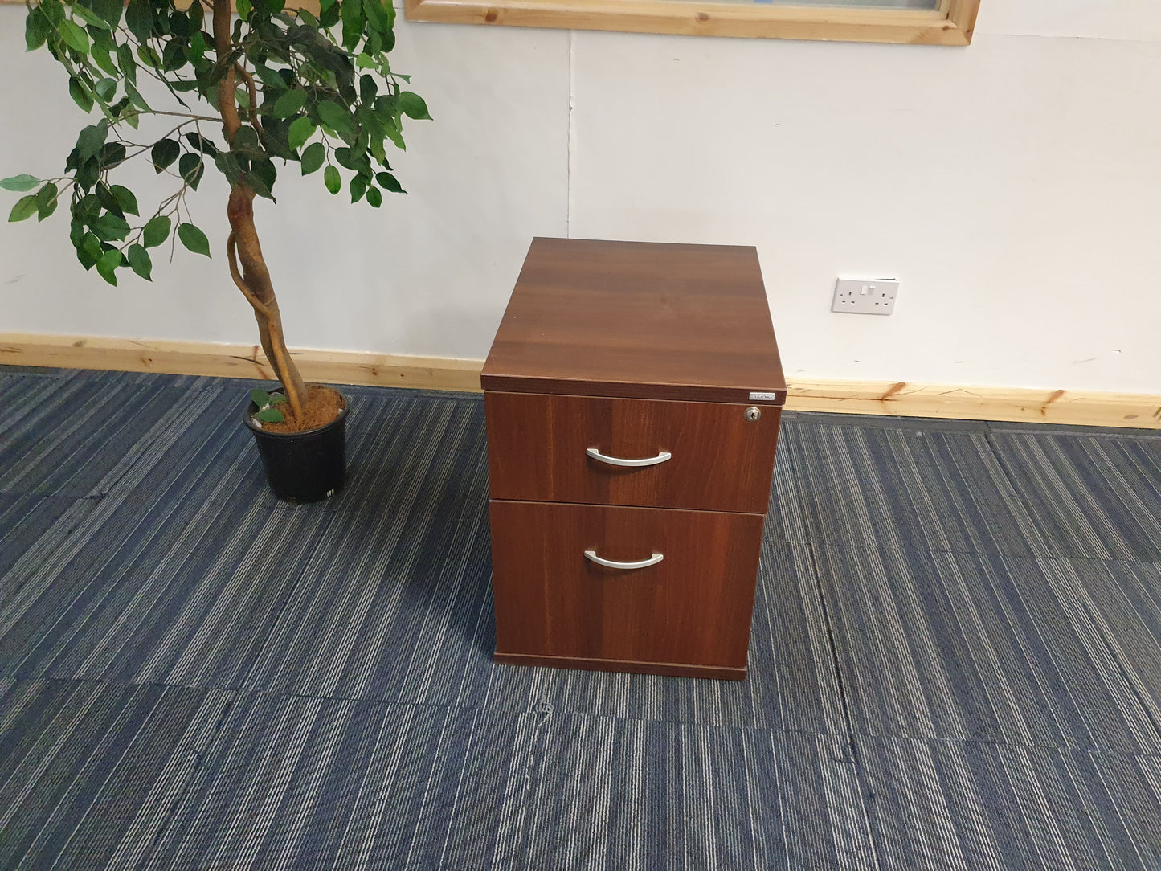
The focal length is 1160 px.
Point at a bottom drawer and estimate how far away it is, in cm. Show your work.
Location: (621, 599)
Endpoints: (493, 576), (751, 597)
Apparent size = sqrt((751 - 493)^2 + (597 - 576)^2) = 259 px
Actual size: about 42.3 cm
Depth = focal length * actual size / apparent size = 1160 * 42.3 / 259 = 189.5 cm
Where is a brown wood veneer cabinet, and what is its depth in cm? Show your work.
Location: (652, 412)
Endpoints: (620, 670), (641, 245)
Apparent size = sqrt((641 - 620)^2 + (670 - 245)^2) = 426 px
Actual size: about 67.3 cm
Depth = focal length * actual size / apparent size = 1160 * 67.3 / 426 = 183.3 cm
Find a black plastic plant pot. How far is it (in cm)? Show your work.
Location: (303, 458)
Endpoints: (258, 448), (346, 467)
Apparent size = sqrt((346 - 258)^2 + (467 - 448)^2) = 90 px
Actual size: about 18.1 cm
Depth = focal length * actual size / apparent size = 1160 * 18.1 / 90 = 233.3 cm
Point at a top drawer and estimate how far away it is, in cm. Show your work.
Location: (631, 433)
Endpoints: (489, 443), (772, 461)
Apparent size = sqrt((772 - 489)^2 + (461 - 443)^2) = 284 px
Actual size: about 42.9 cm
Depth = focal length * actual size / apparent size = 1160 * 42.9 / 284 = 175.2 cm
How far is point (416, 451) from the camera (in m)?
2.561
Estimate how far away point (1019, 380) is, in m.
2.670
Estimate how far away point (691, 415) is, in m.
1.704
